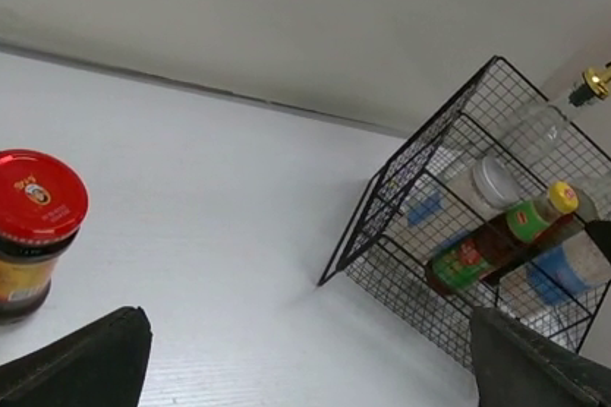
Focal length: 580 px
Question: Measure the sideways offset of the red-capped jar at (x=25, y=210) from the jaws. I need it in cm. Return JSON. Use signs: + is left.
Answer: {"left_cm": 17.3}

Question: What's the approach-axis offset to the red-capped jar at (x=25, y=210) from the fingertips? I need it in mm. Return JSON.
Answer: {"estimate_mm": 151}

